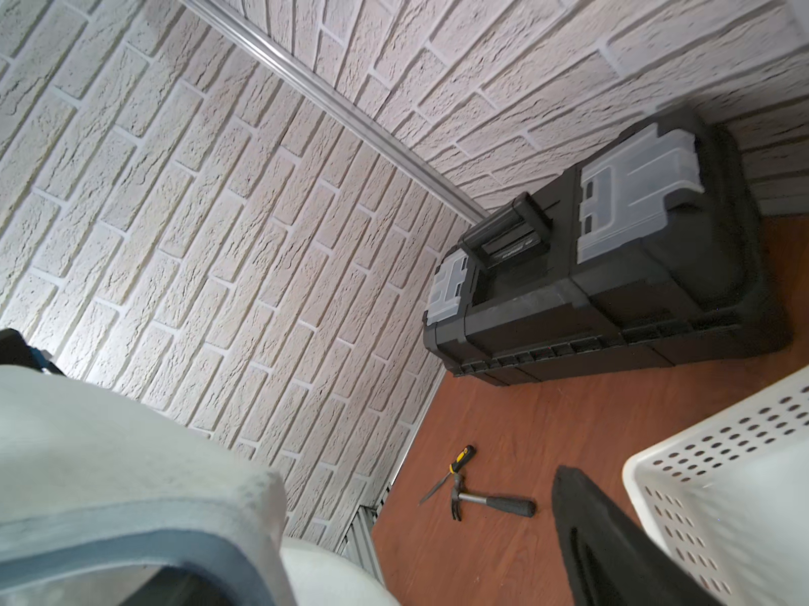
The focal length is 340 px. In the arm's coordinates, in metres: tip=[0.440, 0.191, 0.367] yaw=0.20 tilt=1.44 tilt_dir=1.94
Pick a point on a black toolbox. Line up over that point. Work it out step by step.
Black toolbox: pixel (573, 289)
Going straight down, the gripper lands: below the image
Offset right in the image ≈ 0.005 m
Offset up in the image ≈ 0.227 m
Image right, in the arm's axes = (cos(yaw), sin(yaw)) = (cos(0.20), sin(0.20)) = (0.980, 0.199)
Image up, in the arm's axes = (-sin(yaw), cos(yaw)) = (-0.199, 0.980)
Move = offset right × image right + offset up × image up = 0.005 × (0.980, 0.199) + 0.227 × (-0.199, 0.980) = (-0.040, 0.223) m
New position = tip + move = (0.440, 0.191) + (-0.040, 0.223) = (0.400, 0.414) m
Length of the move = √((-0.040)² + 0.223²) = 0.227 m
Already lined up (within 0.02 m)? 0.227 ≥ 0.02, so no
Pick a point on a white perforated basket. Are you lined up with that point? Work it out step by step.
White perforated basket: pixel (775, 497)
Going straight down, the gripper lands: below the image
Offset right in the image ≈ 0.018 m
Offset up in the image ≈ 0.081 m
Image right, in the arm's axes = (cos(yaw), sin(yaw)) = (cos(0.20), sin(0.20)) = (0.980, 0.199)
Image up, in the arm's axes = (-sin(yaw), cos(yaw)) = (-0.199, 0.980)
Move = offset right × image right + offset up × image up = 0.018 × (0.980, 0.199) + 0.081 × (-0.199, 0.980) = (0.002, 0.083) m
New position = tip + move = (0.440, 0.191) + (0.002, 0.083) = (0.442, 0.274) m
Length of the move = √(0.002² + 0.083²) = 0.083 m
Lined up (within 0.02 m)? 0.083 ≥ 0.02, so no
